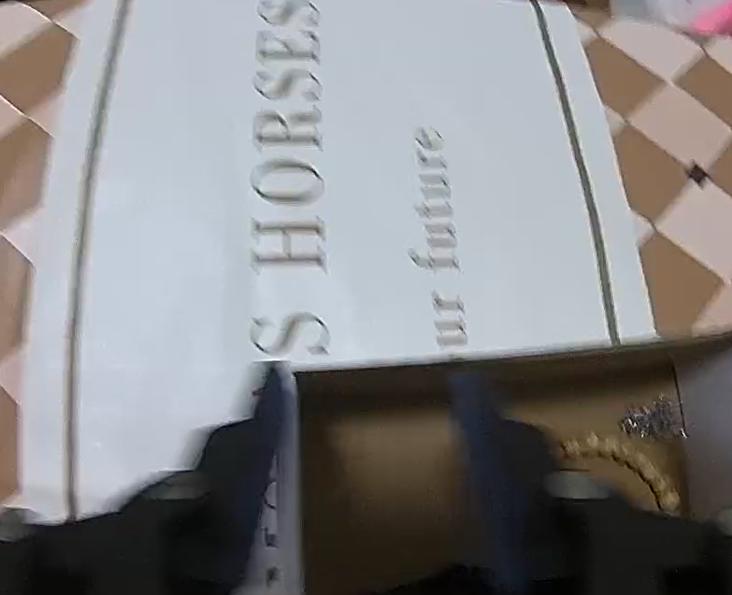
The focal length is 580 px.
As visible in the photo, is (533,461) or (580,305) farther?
(580,305)

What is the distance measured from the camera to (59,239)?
0.711ft

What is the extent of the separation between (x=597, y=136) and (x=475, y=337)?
125 mm

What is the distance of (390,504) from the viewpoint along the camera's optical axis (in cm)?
20.7

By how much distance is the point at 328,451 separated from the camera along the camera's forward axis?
0.685ft

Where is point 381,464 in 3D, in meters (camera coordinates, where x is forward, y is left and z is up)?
(0.210, -0.006, -0.063)

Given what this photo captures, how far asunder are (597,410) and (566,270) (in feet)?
0.20

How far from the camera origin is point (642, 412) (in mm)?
226

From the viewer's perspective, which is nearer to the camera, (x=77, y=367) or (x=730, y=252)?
(x=77, y=367)

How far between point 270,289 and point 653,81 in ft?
0.78

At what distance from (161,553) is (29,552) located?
0.069 ft

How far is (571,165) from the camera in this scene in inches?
10.11

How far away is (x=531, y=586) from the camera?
0.07 meters

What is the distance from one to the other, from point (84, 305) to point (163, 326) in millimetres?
35

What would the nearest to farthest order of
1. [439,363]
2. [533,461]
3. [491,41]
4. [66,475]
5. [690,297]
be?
[533,461] → [439,363] → [66,475] → [690,297] → [491,41]

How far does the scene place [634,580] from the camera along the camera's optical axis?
6.2 centimetres

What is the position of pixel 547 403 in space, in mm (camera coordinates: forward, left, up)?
(223, -73, -44)

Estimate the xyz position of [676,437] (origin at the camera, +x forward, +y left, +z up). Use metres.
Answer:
(0.226, -0.138, -0.066)

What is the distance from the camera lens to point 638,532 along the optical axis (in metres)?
0.07

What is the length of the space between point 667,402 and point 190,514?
0.719 feet

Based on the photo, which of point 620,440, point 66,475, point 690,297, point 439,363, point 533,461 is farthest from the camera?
point 690,297

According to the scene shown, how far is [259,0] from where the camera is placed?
0.854ft

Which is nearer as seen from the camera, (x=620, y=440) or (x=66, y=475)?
(x=66, y=475)
